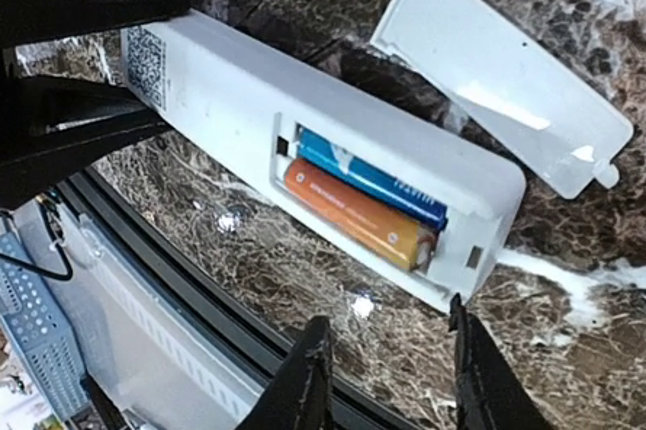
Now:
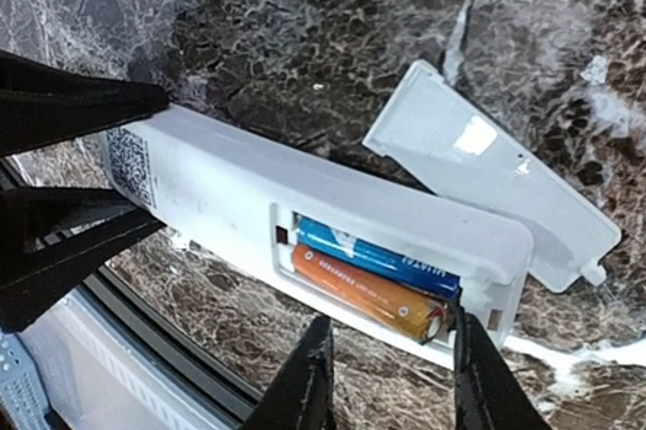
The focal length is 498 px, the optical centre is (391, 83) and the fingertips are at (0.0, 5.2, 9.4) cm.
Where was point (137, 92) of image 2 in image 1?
out of view
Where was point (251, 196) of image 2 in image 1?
[257, 104]
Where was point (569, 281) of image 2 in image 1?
[581, 185]
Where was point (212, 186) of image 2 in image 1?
[221, 91]
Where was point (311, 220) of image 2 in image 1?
[312, 132]
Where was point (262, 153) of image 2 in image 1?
[270, 60]
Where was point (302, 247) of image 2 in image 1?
[298, 164]
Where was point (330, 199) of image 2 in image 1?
[330, 113]
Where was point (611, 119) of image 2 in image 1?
[615, 1]
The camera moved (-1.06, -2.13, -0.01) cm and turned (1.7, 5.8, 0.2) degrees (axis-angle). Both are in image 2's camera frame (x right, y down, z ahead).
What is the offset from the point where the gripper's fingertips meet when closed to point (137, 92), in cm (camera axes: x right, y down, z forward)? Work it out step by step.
Same point in image 1: out of view, so can't triangulate
Estimated depth ≈ 14.5 cm
Right of the camera ≈ -8.1 cm
Down from the camera ≈ 0.3 cm
From the fingertips = (right, down, depth) − fingertips = (-8.1, 0.3, 14.5) − (0.0, 5.2, 9.4) = (-8.1, -4.9, 5.1) cm
If I closed now, would that point be between the fingertips? no
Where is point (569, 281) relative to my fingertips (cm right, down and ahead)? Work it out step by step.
Same point in image 1: (581, 185)
Lens distortion: too large to triangulate
Estimated depth ≈ 10.6 cm
Right of the camera ≈ 4.2 cm
Down from the camera ≈ 4.6 cm
From the fingertips = (right, down, depth) − fingertips = (4.2, 4.6, 10.6) − (0.0, 5.2, 9.4) = (4.2, -0.6, 1.2) cm
If I closed now, would that point be between the fingertips? maybe
